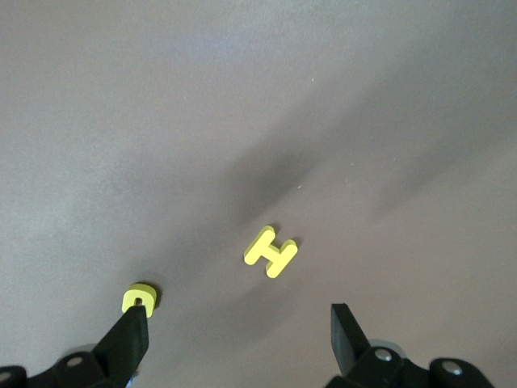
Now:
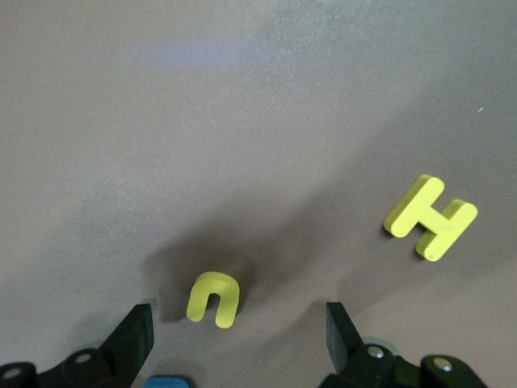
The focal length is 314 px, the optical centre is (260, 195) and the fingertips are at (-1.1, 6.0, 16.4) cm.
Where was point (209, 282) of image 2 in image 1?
[136, 291]
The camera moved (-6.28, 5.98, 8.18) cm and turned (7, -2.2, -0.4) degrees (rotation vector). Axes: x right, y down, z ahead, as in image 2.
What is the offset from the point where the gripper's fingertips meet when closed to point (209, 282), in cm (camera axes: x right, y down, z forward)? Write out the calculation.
Same point in image 1: (136, 291)
Lens distortion: small
Corrected for the turn = (136, 291) rotated by (-7, 2.2, 0.4) degrees = (144, 332)
Disparity in x = 144 - 209 = -65 px
Pixels from centre = 144 - 260 = -116 px
Depth = (focal length * move right - pixels from centre * move ahead) / disparity = (314 * (-6.28) - (-116) * 8.18) / (-65) = (-1971.92 - (-948.88)) / (-65) = -1023.04 / (-65) = 15.7 cm
Right of the camera = (x - centre x) * depth / focal length = (209 - 260) * 15.7 / 314 = -2.5 cm
Down from the camera = (y - centre y) * depth / focal length = (282 - 195) * 15.7 / 314 = 4.3 cm
From the fingertips = (right, down, depth) - fingertips = (-2.5, 4.3, 15.7) - (-1.1, 6.0, 16.4) = (-1.4, -1.7, -0.7) cm
Between the fingers? maybe
